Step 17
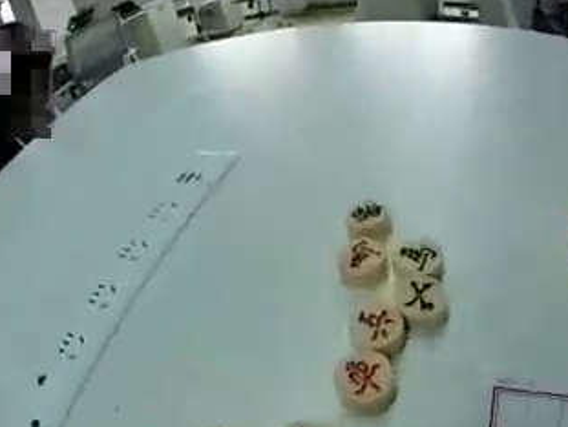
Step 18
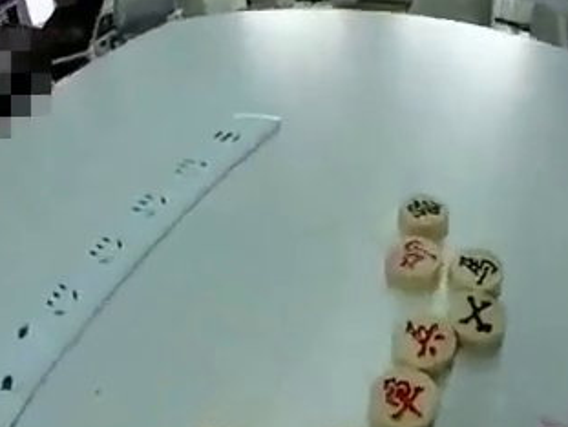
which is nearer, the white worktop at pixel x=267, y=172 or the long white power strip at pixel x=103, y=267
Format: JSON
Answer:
{"value": "long white power strip"}
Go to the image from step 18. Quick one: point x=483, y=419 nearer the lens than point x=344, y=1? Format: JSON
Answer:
{"value": true}
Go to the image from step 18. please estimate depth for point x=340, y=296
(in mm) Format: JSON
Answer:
{"value_mm": 173}
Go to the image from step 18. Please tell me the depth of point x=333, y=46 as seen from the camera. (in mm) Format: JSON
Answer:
{"value_mm": 454}
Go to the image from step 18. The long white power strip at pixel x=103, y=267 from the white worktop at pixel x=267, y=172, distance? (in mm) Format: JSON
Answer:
{"value_mm": 122}
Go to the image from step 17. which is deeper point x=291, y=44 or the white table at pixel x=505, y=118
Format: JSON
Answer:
{"value": "point x=291, y=44"}
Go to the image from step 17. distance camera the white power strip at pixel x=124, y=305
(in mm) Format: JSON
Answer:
{"value_mm": 237}
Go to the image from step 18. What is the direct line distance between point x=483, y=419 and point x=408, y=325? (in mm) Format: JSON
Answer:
{"value_mm": 49}
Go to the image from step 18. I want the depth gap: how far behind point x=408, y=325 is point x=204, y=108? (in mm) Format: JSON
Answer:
{"value_mm": 214}
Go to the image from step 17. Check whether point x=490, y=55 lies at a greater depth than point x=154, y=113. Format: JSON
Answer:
{"value": false}
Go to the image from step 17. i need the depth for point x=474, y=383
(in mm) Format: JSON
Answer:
{"value_mm": 142}
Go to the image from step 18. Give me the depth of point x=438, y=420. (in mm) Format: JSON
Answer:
{"value_mm": 121}
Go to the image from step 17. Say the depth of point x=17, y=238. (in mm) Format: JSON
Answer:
{"value_mm": 370}
